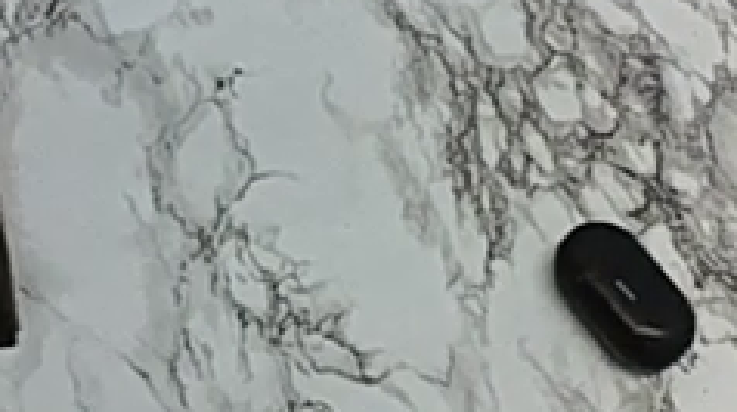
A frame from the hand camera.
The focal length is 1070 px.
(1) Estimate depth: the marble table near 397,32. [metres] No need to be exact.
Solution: 0.48 m.
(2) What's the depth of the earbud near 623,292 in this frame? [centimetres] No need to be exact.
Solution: 40 cm.
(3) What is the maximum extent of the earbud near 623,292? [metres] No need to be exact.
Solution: 0.07 m.
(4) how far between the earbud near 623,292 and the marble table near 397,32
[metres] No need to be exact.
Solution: 0.16 m.
